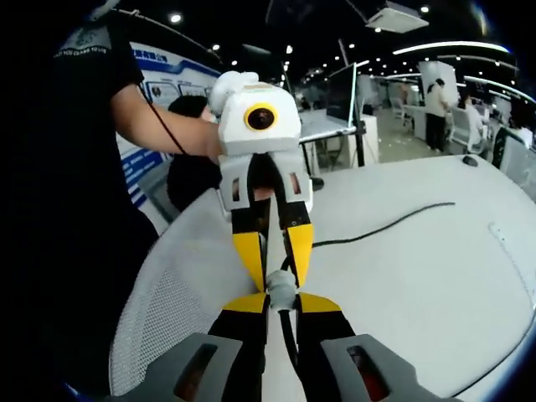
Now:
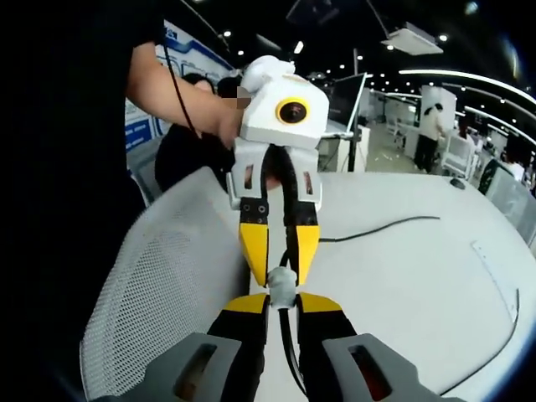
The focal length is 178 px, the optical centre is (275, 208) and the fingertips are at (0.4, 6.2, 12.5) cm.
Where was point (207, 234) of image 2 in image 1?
[222, 247]
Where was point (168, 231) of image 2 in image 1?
[184, 249]
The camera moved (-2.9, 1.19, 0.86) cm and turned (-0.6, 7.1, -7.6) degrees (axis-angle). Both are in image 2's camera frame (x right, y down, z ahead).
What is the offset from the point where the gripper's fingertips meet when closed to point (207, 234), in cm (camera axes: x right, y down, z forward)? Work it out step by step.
Same point in image 1: (222, 247)
Lens distortion: small
Without the rotation = (222, 247) rotated by (0.6, -7.1, 7.6) degrees = (192, 238)
Parallax in x = 192 - 207 = -15 px
Pixels from centre = 192 - 275 = -83 px
Depth = (focal length * move right - pixels from centre * move ahead) / parallax = (178 * (-2.9) - (-83) * 0.86) / (-15) = (-516.2 - (-71.38)) / (-15) = -444.82 / (-15) = 29.7 cm
Right of the camera: about -12.2 cm
Down from the camera: about 4.8 cm
Offset = (right, down, depth) - fingertips = (-12.2, 4.8, 29.7) - (0.4, 6.2, 12.5) = (-12.6, -1.4, 17.2) cm
Is that point where the fingertips would close? no
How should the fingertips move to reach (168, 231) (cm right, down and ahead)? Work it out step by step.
Same point in image 1: (184, 249)
Lens distortion: large, but it has little effect on this depth
Without the rotation = (184, 249) rotated by (0.6, -7.1, 7.6) degrees = (149, 235)
Parallax in x = 149 - 168 = -19 px
Pixels from centre = 149 - 275 = -126 px
Depth = (focal length * move right - pixels from centre * move ahead) / parallax = (178 * (-2.9) - (-126) * 0.86) / (-19) = (-516.2 - (-108.36)) / (-19) = -407.84 / (-19) = 21.5 cm
Right of the camera: about -15.0 cm
Down from the camera: about 3.3 cm
Offset = (right, down, depth) - fingertips = (-15.0, 3.3, 21.5) - (0.4, 6.2, 12.5) = (-15.4, -2.9, 9.0) cm
Is that point where the fingertips would close? no
